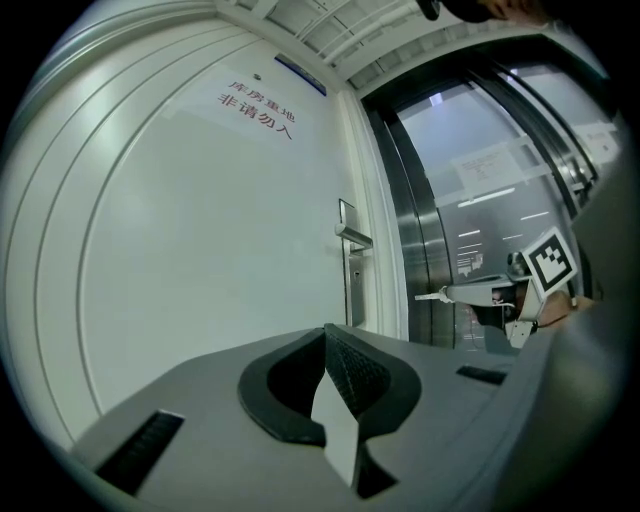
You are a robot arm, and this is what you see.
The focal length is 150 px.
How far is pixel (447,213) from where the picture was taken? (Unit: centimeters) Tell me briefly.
Somewhere near 59.1 cm.
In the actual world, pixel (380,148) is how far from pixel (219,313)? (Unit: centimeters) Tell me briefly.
About 105.4 cm.
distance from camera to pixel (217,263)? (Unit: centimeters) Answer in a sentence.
The camera is 16.8 cm from pixel (217,263).
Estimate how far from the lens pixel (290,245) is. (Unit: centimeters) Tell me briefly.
Roughly 25.4 cm.
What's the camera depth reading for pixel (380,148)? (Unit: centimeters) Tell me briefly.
Maybe 76.9 cm.
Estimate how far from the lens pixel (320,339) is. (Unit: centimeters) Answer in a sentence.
I'd estimate 9.4 cm.
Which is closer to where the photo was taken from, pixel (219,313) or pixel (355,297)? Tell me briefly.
Looks like pixel (219,313).
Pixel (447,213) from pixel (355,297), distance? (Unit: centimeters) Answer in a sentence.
I get 65.2 cm.
